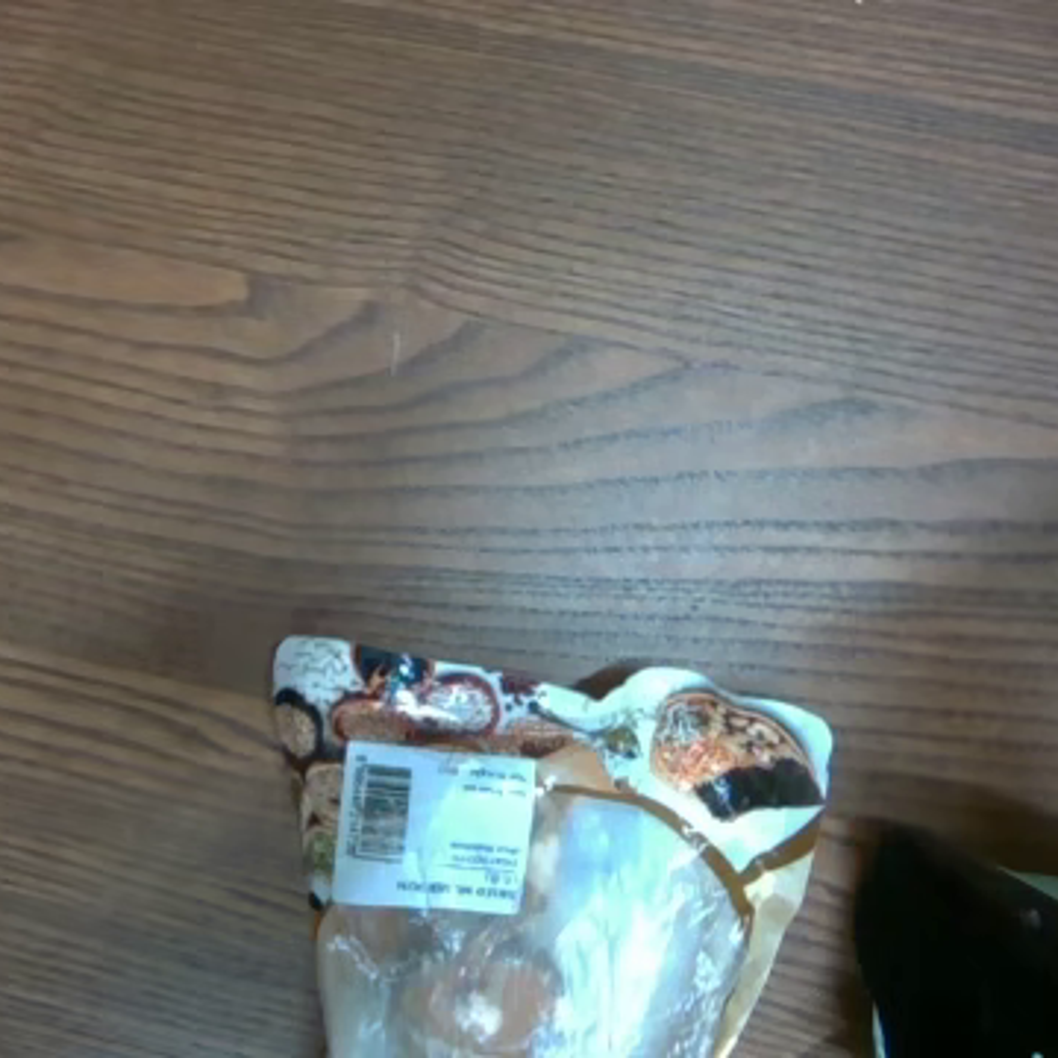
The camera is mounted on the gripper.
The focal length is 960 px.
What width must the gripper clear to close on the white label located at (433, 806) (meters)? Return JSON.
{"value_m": 0.047}
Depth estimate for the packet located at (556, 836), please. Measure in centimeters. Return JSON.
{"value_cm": 24.7}
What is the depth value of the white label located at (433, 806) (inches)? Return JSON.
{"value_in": 9.4}
